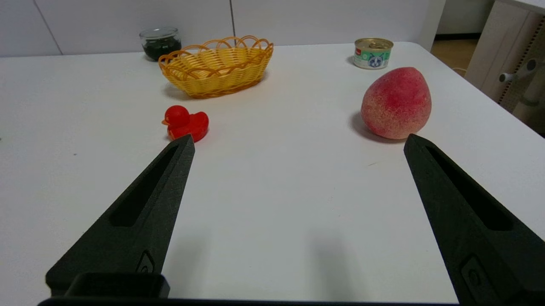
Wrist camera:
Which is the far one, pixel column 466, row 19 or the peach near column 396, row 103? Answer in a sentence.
It's pixel column 466, row 19.
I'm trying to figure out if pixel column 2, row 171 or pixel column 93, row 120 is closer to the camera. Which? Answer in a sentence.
The closer one is pixel column 2, row 171.
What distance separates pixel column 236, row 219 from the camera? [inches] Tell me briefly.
About 9.5 in.
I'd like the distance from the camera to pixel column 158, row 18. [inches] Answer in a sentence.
It's about 22.7 in away.
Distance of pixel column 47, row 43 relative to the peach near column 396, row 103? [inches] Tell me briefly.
Approximately 29.1 in.
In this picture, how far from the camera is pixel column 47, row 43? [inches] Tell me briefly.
24.0 in.
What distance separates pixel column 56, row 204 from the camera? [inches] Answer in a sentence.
Pixel column 56, row 204 sits about 10.5 in away.
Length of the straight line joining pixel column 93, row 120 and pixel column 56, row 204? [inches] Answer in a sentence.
My estimate is 6.5 in.
